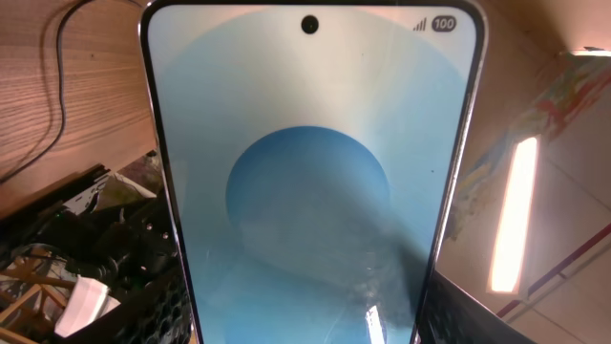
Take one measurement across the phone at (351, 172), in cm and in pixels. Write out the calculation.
Real size ≈ 6.8 cm
Edge pixels: (164, 172), (455, 172)
Size in pixels = 455 - 164 = 291 px
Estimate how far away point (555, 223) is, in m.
2.190
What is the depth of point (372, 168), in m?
0.071
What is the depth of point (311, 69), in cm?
6.3
